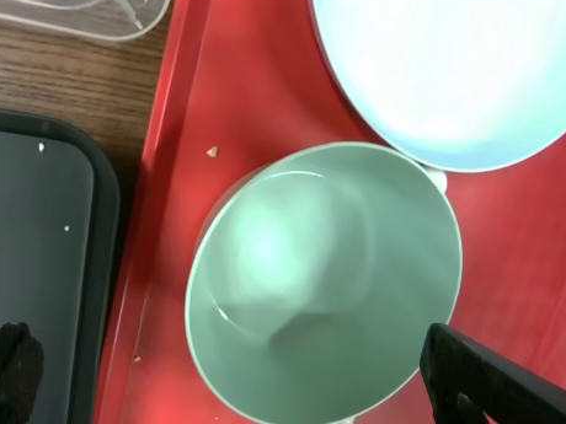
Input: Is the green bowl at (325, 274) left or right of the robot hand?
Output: Pretty sure it's right.
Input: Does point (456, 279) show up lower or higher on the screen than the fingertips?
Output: In the picture, point (456, 279) appears higher than the fingertips.
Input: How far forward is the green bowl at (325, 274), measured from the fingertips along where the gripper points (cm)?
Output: Something like 9.9 centimeters.
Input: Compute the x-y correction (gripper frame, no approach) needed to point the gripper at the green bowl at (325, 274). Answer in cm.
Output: Shift 4.9 centimeters to the right and 5.2 centimeters down.
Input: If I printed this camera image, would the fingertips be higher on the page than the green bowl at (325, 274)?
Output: No.
